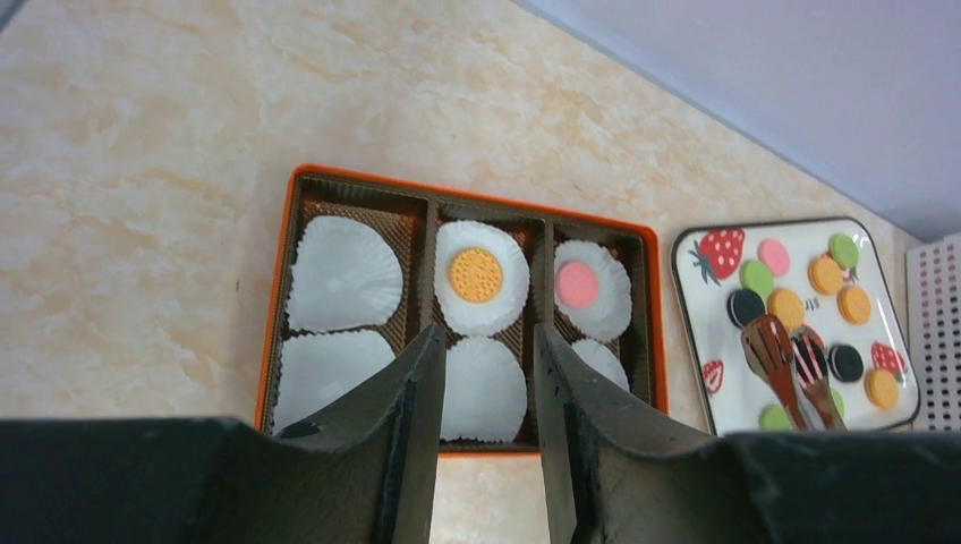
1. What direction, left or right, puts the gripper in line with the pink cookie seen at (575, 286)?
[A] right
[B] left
A
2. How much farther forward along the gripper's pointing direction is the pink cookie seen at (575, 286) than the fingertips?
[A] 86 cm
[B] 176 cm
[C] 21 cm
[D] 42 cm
C
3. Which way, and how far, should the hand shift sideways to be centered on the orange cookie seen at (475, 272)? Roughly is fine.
1 cm to the left
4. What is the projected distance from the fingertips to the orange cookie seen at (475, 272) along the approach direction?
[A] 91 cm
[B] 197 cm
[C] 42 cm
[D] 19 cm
D
